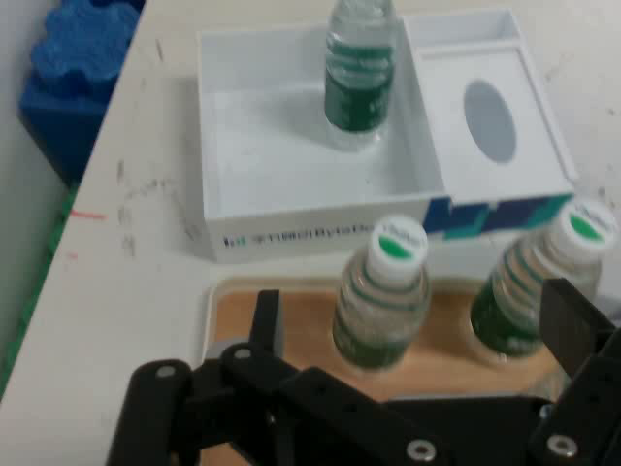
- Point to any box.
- (x=261, y=154)
